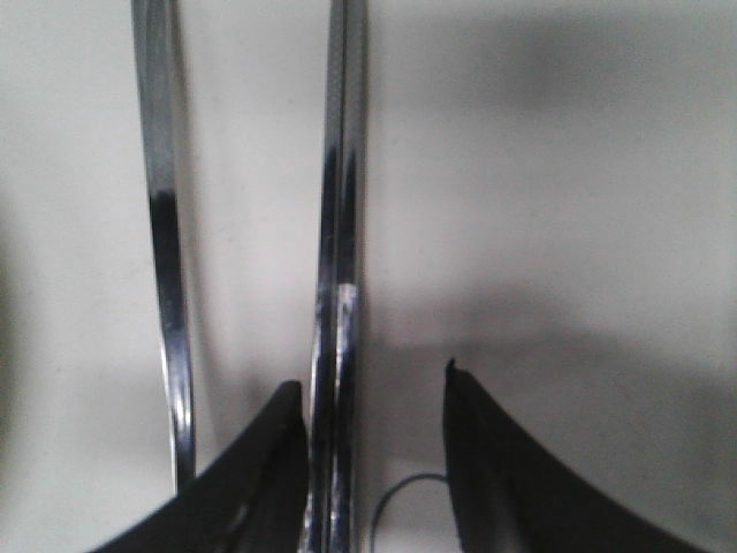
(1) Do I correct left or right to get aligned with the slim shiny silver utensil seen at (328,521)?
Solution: left
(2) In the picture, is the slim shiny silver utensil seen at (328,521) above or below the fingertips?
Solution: below
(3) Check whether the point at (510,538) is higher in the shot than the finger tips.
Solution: no
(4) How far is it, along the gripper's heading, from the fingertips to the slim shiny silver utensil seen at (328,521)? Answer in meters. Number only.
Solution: 0.008
